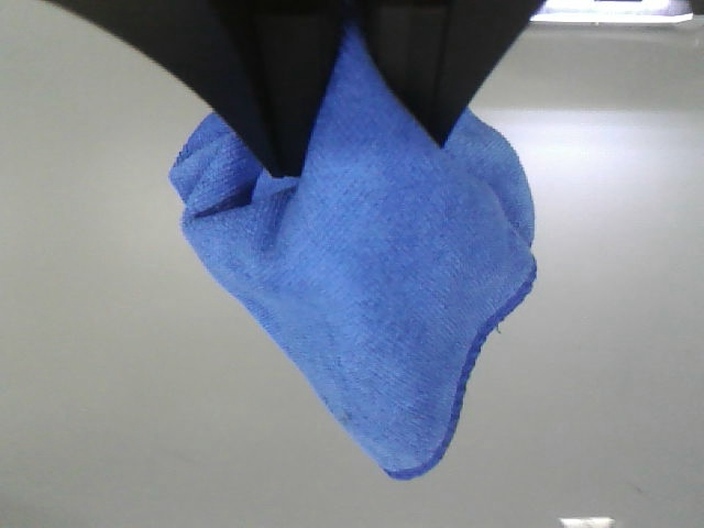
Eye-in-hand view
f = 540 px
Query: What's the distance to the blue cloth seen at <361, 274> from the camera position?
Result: 11.0 centimetres
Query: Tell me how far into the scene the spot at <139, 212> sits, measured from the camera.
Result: 115.9 centimetres
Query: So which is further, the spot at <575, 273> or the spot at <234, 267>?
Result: The spot at <575, 273>
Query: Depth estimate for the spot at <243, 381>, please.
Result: 122.7 centimetres
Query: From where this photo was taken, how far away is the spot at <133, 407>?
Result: 128.3 centimetres
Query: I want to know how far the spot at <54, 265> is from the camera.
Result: 121.7 centimetres
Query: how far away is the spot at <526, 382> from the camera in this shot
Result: 115.2 centimetres
